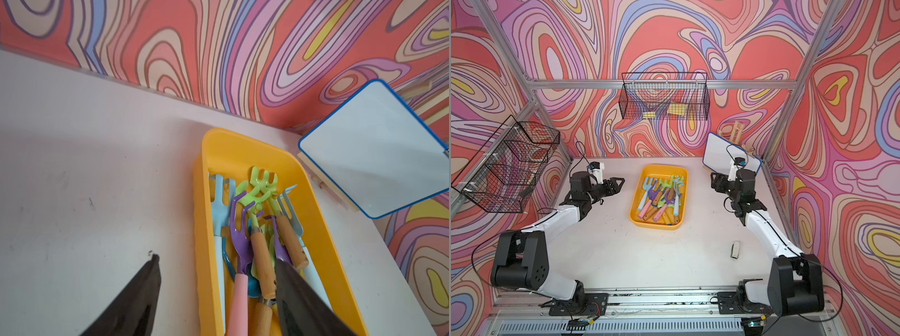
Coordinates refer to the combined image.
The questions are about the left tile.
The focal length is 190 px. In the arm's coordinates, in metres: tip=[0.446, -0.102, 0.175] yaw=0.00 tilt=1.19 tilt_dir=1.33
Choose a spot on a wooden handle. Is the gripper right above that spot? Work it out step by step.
Wooden handle: pixel (264, 266)
Spot straight below the gripper: (138, 296)
Error right in the picture ≈ 0.152 m
Error up in the picture ≈ 0.037 m
Picture right, in the arm's axes = (cos(yaw), sin(yaw)) = (cos(0.00), sin(0.00)) = (1.000, 0.000)
Picture up, in the arm's axes = (-sin(yaw), cos(yaw)) = (0.000, 1.000)
Move = error right · picture right + error up · picture up = 0.152 · (1.000, 0.000) + 0.037 · (0.000, 1.000) = (0.152, 0.037) m
Target = tip + move = (0.446, -0.102) + (0.152, 0.037) = (0.598, -0.065) m
Distance to move = √(0.152² + 0.037²) = 0.156 m
Lined up (within 0.02 m)? 0.156 ≥ 0.02, so no
